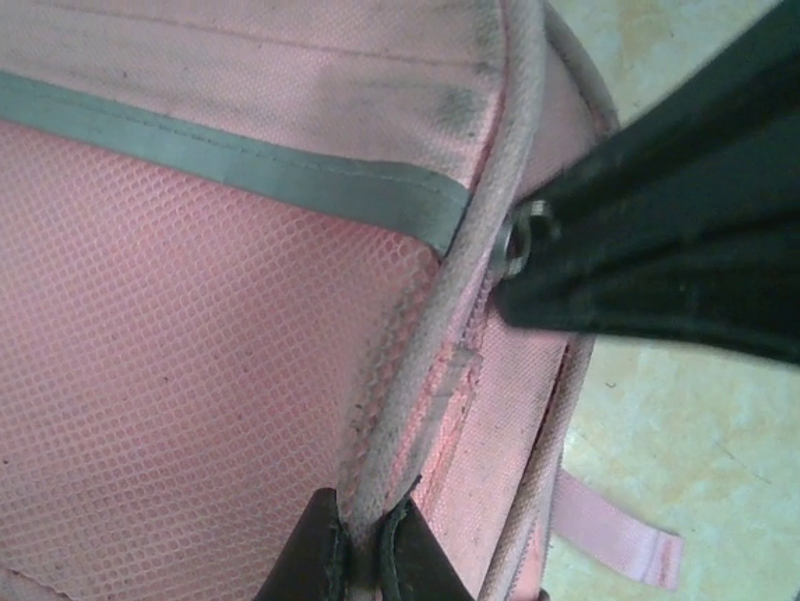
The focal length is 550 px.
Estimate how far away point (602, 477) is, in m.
0.251
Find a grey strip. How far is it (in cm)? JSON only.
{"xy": [413, 201], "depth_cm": 9.8}
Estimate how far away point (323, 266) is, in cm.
11.0
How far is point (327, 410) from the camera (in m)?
0.103
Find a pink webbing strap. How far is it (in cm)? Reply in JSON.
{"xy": [642, 552], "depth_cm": 24.9}
